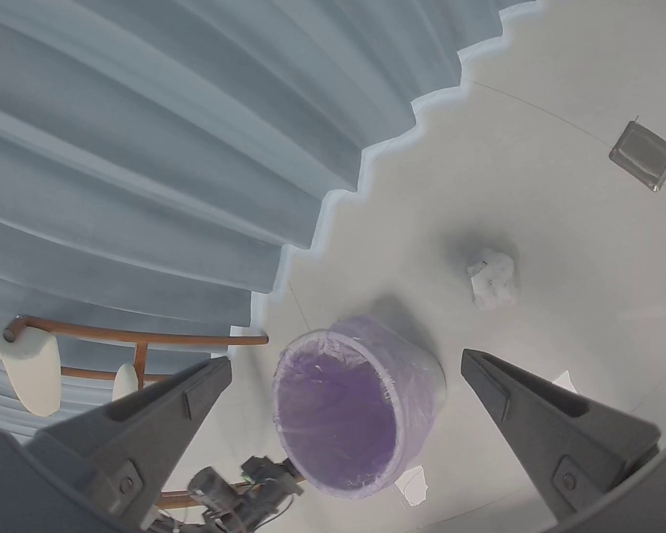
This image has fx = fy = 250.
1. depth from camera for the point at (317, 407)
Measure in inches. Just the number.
15.6
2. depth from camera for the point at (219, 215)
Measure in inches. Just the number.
20.0
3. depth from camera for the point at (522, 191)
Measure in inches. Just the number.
15.3
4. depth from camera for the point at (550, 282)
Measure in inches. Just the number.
13.2
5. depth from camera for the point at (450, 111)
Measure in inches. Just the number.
20.4
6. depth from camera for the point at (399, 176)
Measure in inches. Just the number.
23.3
